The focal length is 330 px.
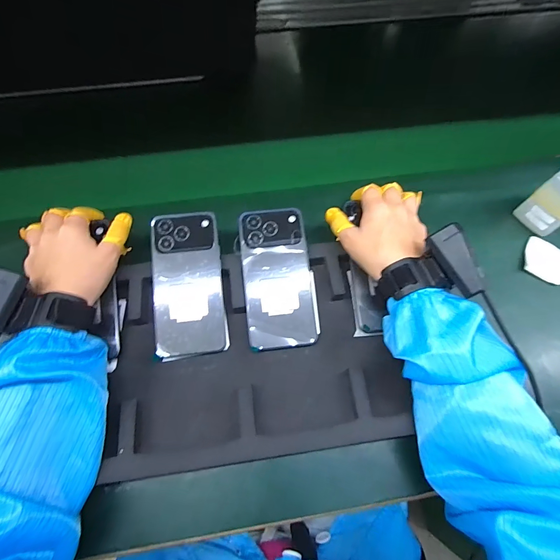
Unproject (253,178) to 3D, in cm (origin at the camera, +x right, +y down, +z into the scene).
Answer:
(-4.2, -15.8, 50.8)

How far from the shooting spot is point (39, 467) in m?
0.266

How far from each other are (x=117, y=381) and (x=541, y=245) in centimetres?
54.8

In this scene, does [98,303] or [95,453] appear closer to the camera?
[95,453]

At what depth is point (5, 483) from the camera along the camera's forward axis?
0.247 metres

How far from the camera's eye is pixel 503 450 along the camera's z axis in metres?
0.262

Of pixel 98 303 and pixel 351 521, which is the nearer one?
pixel 98 303

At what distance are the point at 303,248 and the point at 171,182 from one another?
259 mm

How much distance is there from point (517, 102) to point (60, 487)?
1.370 m

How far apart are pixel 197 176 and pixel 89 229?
0.637 ft

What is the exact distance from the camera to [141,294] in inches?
14.65

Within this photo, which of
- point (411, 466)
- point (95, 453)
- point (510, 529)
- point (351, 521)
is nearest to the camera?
point (510, 529)

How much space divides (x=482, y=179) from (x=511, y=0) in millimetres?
538

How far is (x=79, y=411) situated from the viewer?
0.957 feet

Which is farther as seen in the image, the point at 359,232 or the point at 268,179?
the point at 268,179

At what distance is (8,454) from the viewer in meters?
0.254

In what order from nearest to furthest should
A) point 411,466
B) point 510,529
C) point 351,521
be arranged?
point 510,529 < point 411,466 < point 351,521

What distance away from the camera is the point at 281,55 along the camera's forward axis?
663 millimetres

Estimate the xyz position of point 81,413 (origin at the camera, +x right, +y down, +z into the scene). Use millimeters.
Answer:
(-178, 119, 292)

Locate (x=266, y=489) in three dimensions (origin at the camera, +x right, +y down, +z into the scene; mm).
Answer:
(-13, 204, 319)

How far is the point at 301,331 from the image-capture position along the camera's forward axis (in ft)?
1.190

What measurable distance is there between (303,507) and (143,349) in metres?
0.230

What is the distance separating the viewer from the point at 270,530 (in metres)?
0.443
